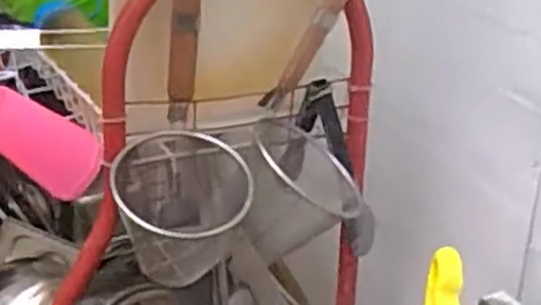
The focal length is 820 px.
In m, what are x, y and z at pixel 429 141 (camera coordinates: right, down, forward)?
(0.209, -0.015, 1.124)

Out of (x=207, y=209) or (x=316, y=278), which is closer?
(x=207, y=209)

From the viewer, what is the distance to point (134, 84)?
2.723 ft

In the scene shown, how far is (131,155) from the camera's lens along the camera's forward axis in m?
0.856

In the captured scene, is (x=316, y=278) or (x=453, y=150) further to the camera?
(x=316, y=278)

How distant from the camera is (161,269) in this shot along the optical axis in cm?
86.9

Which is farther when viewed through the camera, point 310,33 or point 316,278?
point 316,278

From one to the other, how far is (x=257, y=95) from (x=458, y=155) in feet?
1.173

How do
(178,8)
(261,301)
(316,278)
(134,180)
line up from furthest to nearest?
(316,278) > (261,301) > (134,180) > (178,8)

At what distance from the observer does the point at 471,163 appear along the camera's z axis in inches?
44.56

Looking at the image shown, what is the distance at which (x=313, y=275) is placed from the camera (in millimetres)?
1500

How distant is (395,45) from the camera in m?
1.018

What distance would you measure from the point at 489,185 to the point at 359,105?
292 mm

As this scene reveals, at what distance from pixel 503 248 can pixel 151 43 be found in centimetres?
61.0

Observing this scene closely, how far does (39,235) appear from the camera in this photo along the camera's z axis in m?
1.326

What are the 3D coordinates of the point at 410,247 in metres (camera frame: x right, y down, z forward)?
(0.196, 0.134, 1.197)

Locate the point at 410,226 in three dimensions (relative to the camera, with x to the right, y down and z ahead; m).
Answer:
(0.194, 0.103, 1.183)

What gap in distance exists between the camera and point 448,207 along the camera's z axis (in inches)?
45.74

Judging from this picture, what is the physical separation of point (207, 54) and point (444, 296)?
32.2 centimetres

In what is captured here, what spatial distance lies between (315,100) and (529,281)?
0.292 metres

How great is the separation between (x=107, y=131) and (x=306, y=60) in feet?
0.732

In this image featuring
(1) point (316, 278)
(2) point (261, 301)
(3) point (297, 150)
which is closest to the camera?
(3) point (297, 150)

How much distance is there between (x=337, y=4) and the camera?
2.759ft
